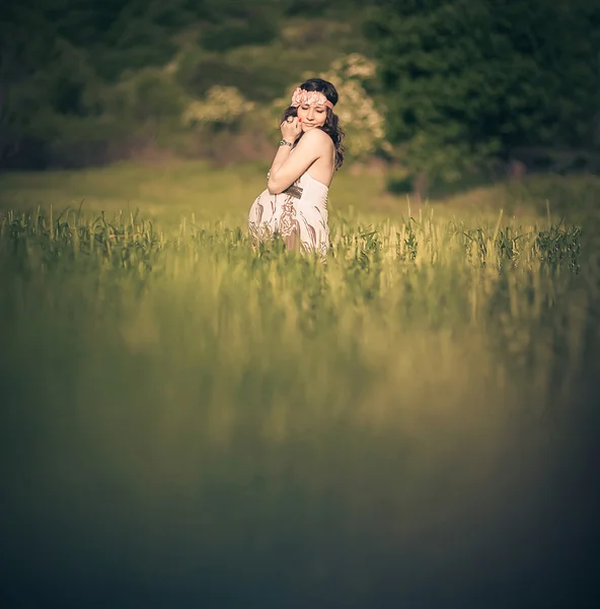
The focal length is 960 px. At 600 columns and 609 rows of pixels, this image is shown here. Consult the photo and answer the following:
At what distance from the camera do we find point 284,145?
22.7 ft

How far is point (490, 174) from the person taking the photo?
19734 millimetres

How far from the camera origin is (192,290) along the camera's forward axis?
5953 mm

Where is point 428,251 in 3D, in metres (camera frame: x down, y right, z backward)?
(-0.41, 0.98, -7.34)

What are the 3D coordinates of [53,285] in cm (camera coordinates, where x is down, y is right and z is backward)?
(-12, -154, -602)

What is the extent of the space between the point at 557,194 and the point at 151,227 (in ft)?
37.7

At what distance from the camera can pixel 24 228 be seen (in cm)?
826

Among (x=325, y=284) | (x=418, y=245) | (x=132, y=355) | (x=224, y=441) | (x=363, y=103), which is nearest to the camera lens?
(x=224, y=441)

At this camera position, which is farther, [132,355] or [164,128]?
[164,128]

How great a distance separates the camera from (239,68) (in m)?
30.2

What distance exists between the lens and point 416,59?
642 inches

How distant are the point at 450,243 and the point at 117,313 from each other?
3203mm

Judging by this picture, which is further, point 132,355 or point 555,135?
point 555,135

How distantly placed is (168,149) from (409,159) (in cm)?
1394

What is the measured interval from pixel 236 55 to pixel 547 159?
12.4 meters

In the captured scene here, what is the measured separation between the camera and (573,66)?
17.7m

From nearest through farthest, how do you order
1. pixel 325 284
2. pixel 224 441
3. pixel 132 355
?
pixel 224 441, pixel 132 355, pixel 325 284

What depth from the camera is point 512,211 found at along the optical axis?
15422mm

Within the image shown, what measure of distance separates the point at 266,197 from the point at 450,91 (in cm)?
995

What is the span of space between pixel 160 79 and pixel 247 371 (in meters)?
27.1

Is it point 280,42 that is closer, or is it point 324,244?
point 324,244

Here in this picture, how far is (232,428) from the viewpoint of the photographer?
3.68 m

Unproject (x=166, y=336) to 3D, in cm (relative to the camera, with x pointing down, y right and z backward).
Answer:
(16, -69, -495)
